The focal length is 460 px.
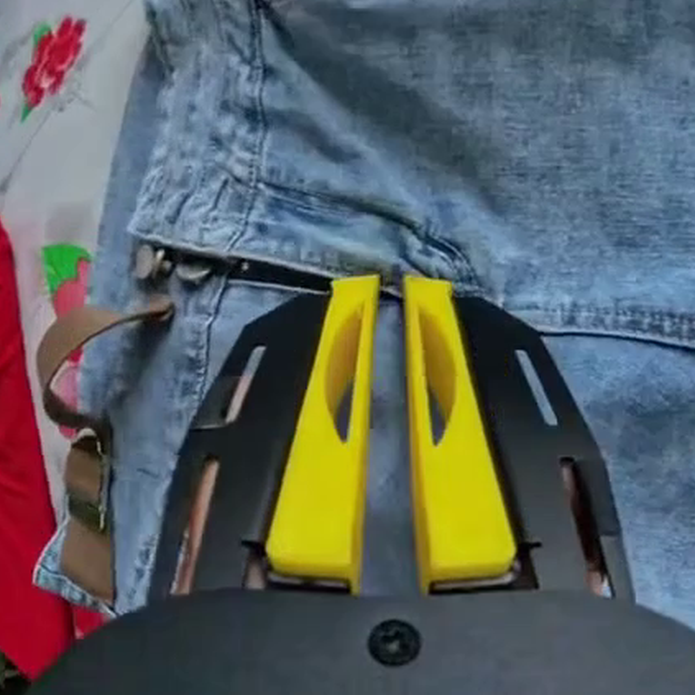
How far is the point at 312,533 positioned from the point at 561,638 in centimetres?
3.9

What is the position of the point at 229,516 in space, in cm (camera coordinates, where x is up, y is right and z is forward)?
(-2.7, -1.9, 7.2)

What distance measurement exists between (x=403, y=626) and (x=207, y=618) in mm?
25

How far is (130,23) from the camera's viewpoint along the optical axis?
0.731 feet

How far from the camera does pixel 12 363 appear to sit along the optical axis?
25.2cm

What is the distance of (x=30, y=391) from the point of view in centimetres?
26.4

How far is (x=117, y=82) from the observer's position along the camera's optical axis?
22.6 centimetres

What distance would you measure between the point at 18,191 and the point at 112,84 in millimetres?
107

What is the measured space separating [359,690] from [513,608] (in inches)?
0.84

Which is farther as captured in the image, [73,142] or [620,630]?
[73,142]

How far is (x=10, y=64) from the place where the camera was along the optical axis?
0.914ft

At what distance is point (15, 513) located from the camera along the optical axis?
26.5 centimetres

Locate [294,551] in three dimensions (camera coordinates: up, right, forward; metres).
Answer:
(-0.031, -0.008, 0.067)

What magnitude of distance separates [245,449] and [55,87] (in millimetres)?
314

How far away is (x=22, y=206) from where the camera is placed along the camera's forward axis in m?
0.263

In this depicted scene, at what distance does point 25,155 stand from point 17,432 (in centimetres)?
18.5

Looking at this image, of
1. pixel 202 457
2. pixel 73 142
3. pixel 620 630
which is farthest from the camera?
pixel 73 142

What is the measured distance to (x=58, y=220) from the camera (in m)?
0.246

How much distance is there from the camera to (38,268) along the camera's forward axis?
0.255 meters

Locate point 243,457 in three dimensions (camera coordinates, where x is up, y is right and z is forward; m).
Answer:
(-0.019, -0.018, 0.080)

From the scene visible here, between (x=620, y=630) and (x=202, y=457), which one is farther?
(x=202, y=457)

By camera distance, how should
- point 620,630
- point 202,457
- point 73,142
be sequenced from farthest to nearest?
point 73,142 > point 202,457 > point 620,630
